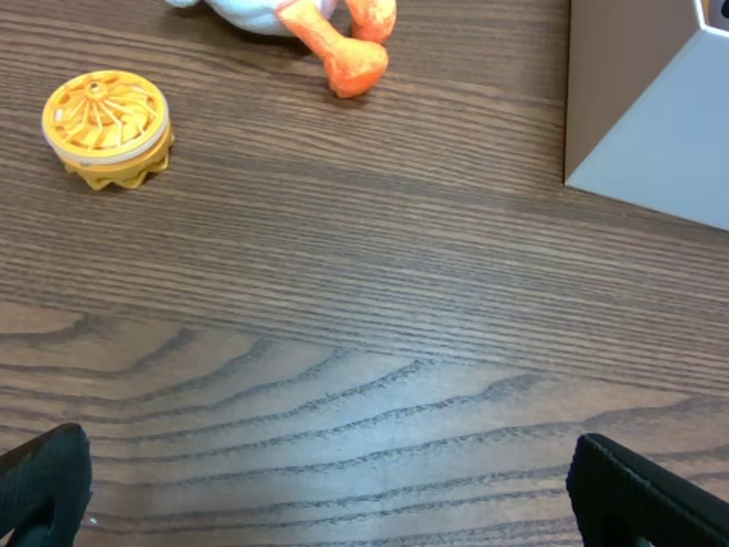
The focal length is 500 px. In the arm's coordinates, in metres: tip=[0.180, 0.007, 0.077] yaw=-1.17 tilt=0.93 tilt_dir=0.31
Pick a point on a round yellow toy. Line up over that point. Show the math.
Round yellow toy: at (107, 126)
Going straight down, the gripper lands at: (299, 482)
Gap right in the picture ≈ -0.086 m
Gap up in the picture ≈ 0.132 m
Picture right, in the arm's axes = (cos(yaw), sin(yaw)) = (cos(-1.17), sin(-1.17)) = (0.390, -0.921)
Picture up, in the arm's axes = (-sin(yaw), cos(yaw)) = (0.921, 0.390)
Move = gap right × picture right + gap up × picture up = -0.086 × (0.390, -0.921) + 0.132 × (0.921, 0.390) = (0.088, 0.131) m
New position = tip + move = (0.180, 0.007) + (0.088, 0.131) = (0.268, 0.138) m
Length of the move = √(0.088² + 0.131²) = 0.158 m
Lined up to begin with (within 0.02 m)? 0.158 ≥ 0.02, so no
